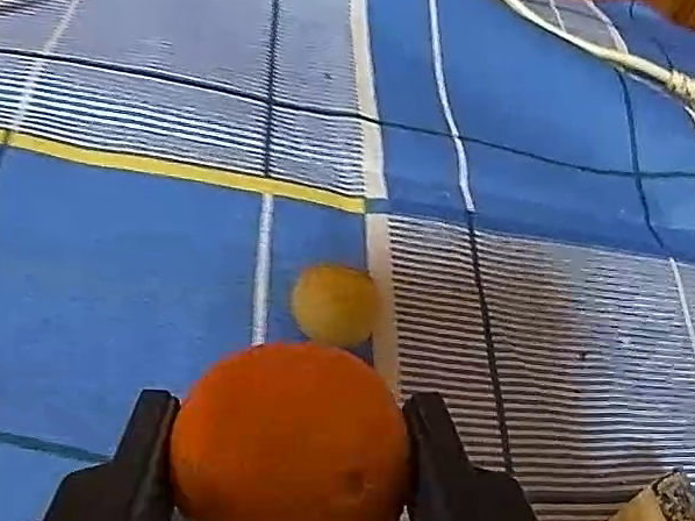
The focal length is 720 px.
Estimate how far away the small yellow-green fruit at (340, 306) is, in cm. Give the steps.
True span: about 2.7 cm
Endpoints: (289, 296), (379, 314)
Span in the image = sqrt((379 - 289)^2 + (314 - 296)^2) = 92 px
Depth = focal length * true span / span in the image = 720 * 2.7 / 92 = 21.1 cm
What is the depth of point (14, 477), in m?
0.166
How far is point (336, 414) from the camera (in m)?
0.098
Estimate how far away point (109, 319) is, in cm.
20.6
